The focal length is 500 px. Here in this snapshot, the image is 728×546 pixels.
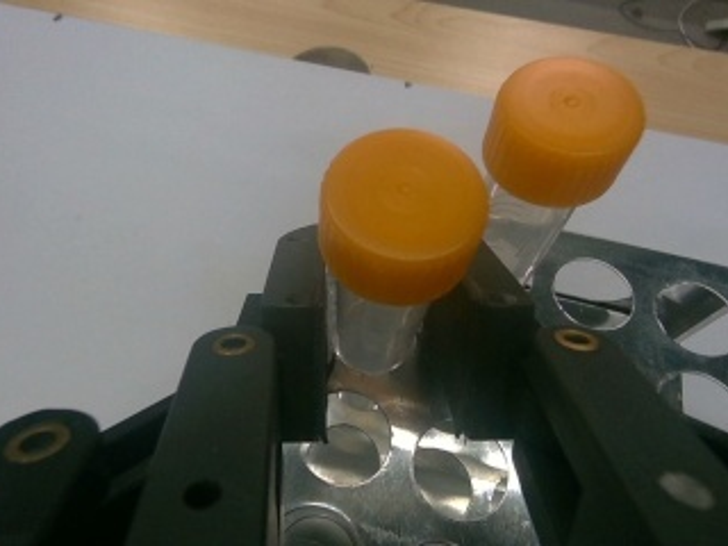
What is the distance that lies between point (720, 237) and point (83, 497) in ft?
0.831

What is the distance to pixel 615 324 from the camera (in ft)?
0.376

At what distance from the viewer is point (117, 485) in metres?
0.059

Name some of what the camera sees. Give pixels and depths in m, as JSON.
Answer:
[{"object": "metal rack", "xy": [658, 303], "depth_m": 0.118}]

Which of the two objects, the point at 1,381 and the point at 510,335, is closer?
the point at 510,335

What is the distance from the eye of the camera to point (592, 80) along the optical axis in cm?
7.3

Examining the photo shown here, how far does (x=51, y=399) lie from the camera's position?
17.1cm

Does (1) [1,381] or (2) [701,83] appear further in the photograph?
(2) [701,83]

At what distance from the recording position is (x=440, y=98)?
0.253 metres

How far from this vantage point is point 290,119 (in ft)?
0.792

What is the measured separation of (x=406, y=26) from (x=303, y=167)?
147 millimetres

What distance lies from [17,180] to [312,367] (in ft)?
0.703

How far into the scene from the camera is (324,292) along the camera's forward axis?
8.0 centimetres

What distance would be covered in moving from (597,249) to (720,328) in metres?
0.031

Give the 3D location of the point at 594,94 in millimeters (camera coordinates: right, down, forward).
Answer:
(33, -25, 72)

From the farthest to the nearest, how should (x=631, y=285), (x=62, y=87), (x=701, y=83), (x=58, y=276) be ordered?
(x=701, y=83) > (x=62, y=87) > (x=58, y=276) > (x=631, y=285)

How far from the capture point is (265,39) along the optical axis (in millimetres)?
301

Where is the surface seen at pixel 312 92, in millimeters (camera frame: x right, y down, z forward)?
(-26, -92, 252)
